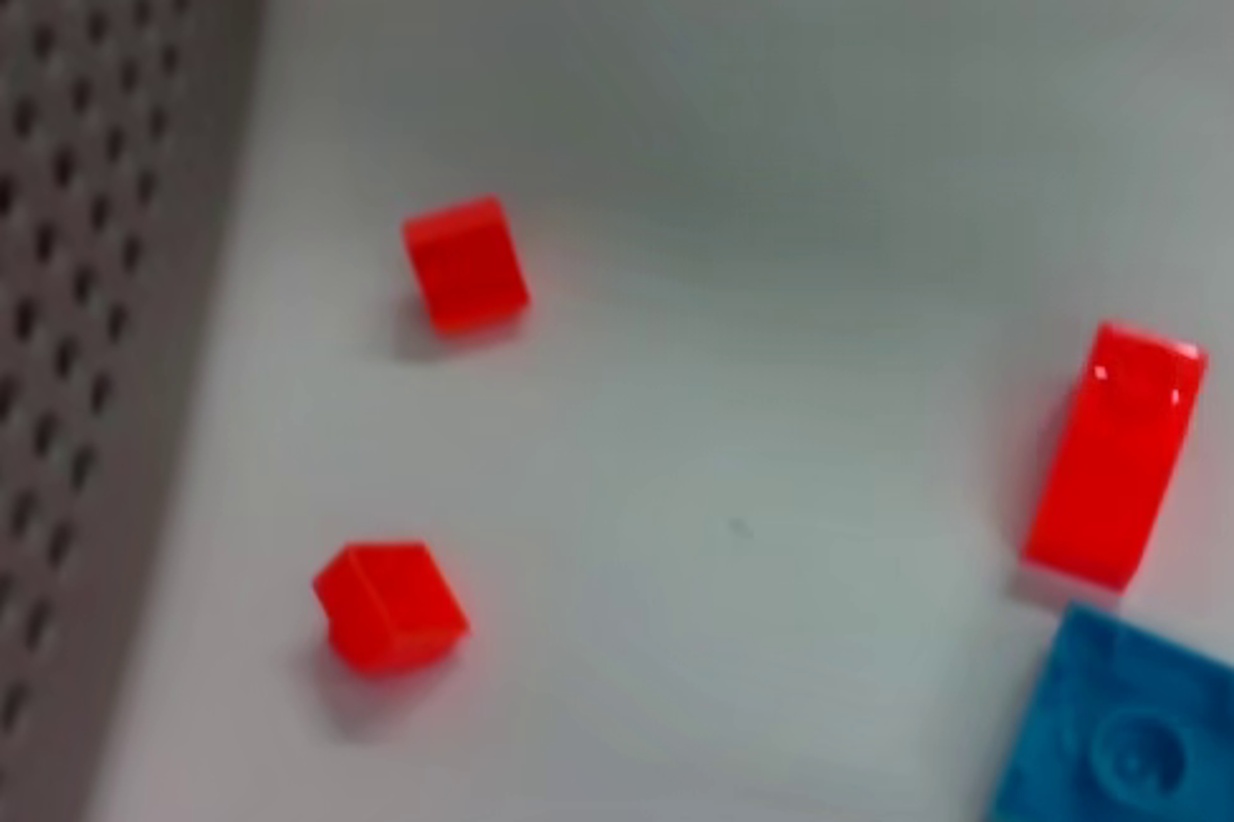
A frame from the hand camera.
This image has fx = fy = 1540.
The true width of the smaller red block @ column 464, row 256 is 1.5 cm.
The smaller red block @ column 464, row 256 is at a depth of 23.3 cm.
